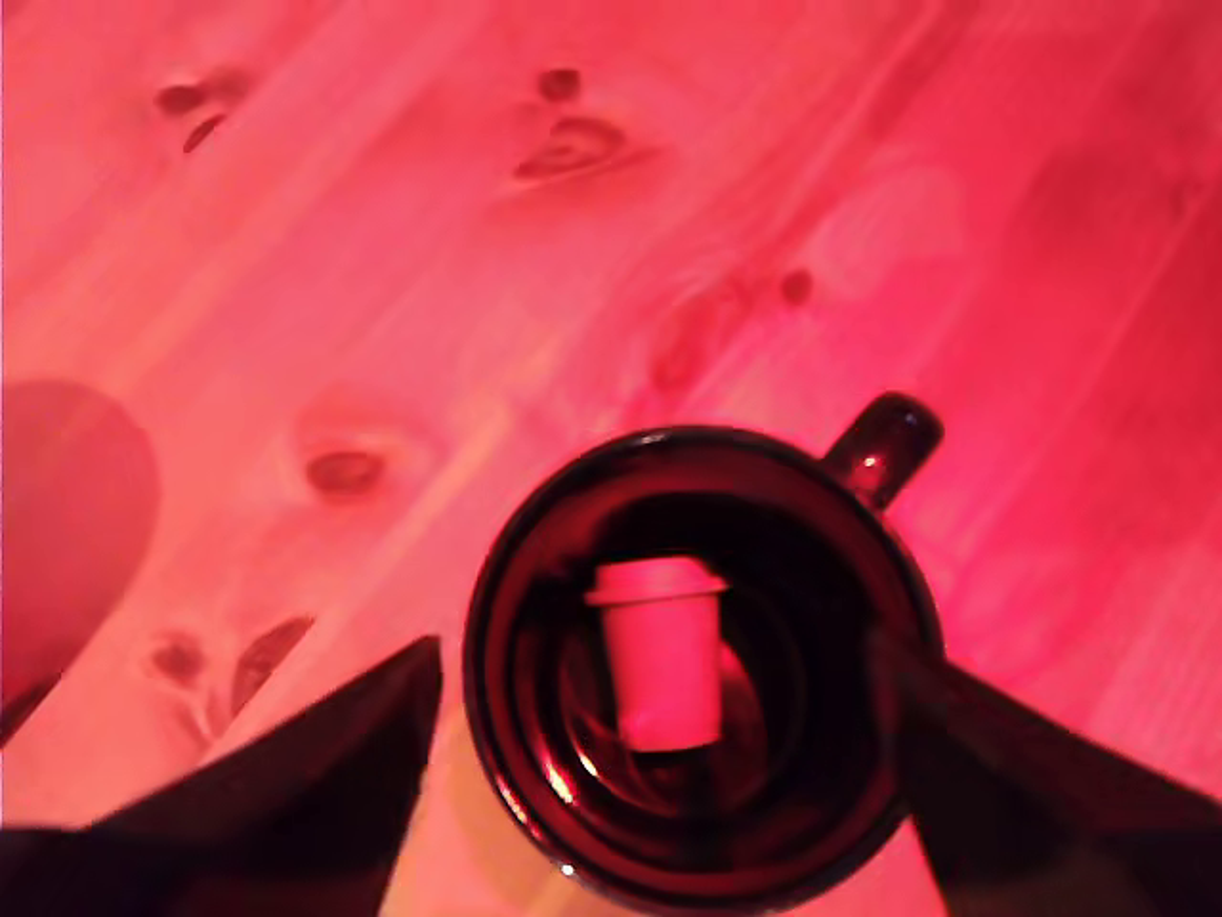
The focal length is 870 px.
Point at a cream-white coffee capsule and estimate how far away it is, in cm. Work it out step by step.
Pixel: (657, 650)
Edges: (651, 558), (675, 750)
Apparent size = sqrt((675 - 651)^2 + (750 - 558)^2) = 193 px
True size: about 4.1 cm
Depth = focal length * true size / apparent size = 870 * 4.1 / 193 = 18.5 cm
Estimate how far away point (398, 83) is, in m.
0.298
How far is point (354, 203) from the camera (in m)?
0.284
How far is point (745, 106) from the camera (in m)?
0.294
